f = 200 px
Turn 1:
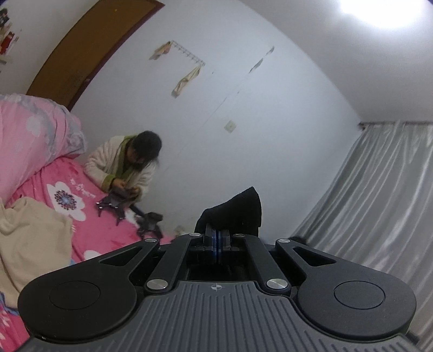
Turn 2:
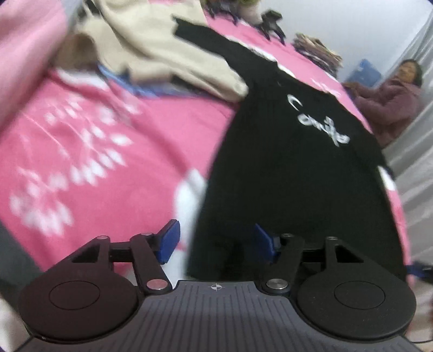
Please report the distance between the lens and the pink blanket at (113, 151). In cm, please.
18 centimetres
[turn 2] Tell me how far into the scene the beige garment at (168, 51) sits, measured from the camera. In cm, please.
24 centimetres
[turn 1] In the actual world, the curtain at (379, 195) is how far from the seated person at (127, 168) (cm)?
187 centimetres
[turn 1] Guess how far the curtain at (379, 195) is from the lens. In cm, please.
126 centimetres
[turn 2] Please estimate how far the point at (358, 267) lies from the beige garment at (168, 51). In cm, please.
31 centimetres
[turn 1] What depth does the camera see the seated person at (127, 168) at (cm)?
116 centimetres
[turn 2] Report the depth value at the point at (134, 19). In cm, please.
22 centimetres
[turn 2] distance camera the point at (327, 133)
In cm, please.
36 centimetres
